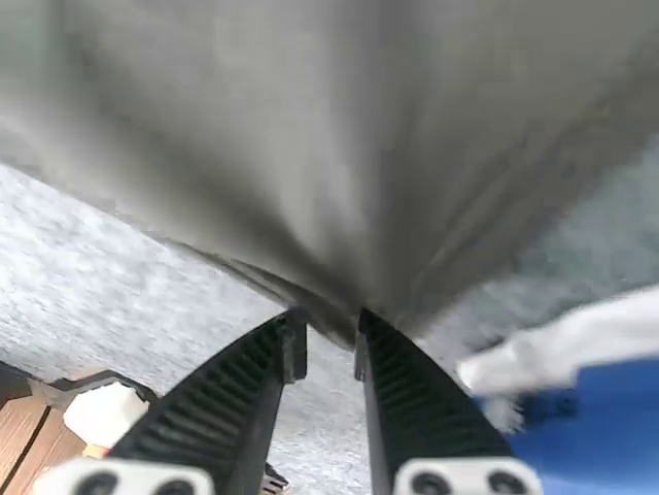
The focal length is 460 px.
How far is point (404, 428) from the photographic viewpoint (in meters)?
0.087

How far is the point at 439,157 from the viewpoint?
106 mm

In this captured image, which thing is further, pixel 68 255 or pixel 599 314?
pixel 68 255

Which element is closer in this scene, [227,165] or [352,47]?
[352,47]

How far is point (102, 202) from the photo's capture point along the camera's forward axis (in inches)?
5.71

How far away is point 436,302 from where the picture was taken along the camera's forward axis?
13.7cm

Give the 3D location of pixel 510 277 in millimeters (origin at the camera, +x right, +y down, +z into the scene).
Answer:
(46, 8, 125)

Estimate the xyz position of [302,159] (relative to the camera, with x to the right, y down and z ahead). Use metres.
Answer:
(-0.009, -0.021, 0.110)

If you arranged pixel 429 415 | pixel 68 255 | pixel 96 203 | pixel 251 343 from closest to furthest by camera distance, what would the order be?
pixel 429 415
pixel 251 343
pixel 96 203
pixel 68 255

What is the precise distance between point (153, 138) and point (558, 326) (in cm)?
11.6

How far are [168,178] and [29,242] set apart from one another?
82 mm

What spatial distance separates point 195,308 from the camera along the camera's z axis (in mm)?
175

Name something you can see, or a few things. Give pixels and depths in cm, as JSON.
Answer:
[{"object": "bench", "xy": [104, 268], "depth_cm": 17.2}, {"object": "olive shirt", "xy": [340, 135], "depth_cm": 10.8}]

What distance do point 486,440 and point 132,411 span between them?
21.3cm

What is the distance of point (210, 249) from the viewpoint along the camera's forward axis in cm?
14.5

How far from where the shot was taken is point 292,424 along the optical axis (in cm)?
22.4

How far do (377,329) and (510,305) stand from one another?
0.131 ft

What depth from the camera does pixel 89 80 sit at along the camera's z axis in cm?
11.4
